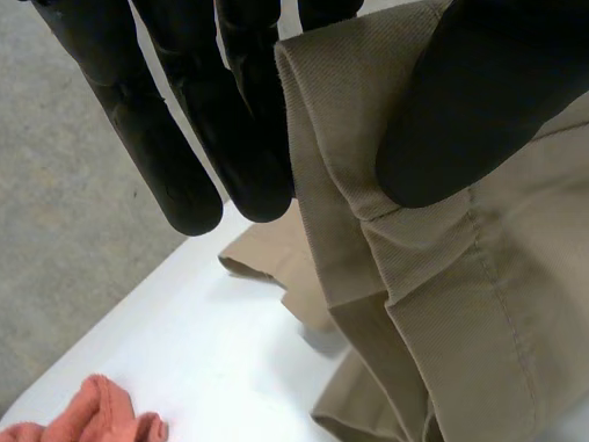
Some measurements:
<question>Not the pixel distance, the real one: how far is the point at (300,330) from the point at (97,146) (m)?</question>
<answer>0.459 m</answer>
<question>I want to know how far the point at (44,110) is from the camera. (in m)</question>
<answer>0.606 m</answer>
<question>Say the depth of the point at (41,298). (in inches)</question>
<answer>25.3 in</answer>
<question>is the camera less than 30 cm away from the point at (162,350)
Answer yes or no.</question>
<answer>no</answer>
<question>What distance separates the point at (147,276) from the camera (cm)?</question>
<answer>68.5 cm</answer>
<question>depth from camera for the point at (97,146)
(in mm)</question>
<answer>635 mm</answer>
